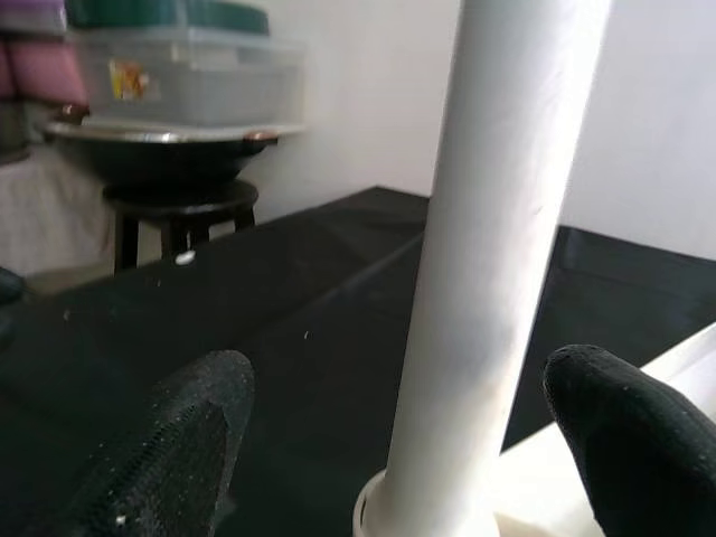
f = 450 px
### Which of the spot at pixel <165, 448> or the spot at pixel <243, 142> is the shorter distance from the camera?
The spot at pixel <165, 448> is closer to the camera.

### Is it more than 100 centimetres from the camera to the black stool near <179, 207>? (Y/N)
N

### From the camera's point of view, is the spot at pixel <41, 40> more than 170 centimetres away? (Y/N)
N

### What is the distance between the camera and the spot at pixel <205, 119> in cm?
Maybe 75.6 centimetres.

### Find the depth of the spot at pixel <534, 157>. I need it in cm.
I'd say 9.4 centimetres.

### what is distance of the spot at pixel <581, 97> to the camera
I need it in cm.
9.6 centimetres, roughly.

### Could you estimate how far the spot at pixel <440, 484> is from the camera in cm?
Looks like 11.5 centimetres.

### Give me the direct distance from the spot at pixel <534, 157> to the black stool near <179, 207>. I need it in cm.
My estimate is 78.8 centimetres.

